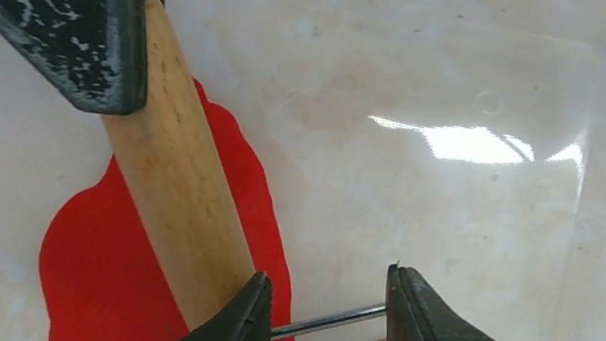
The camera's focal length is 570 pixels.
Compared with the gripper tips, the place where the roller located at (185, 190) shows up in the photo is higher.
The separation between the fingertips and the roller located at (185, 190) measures 1.8 inches.
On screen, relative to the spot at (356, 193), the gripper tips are lower.
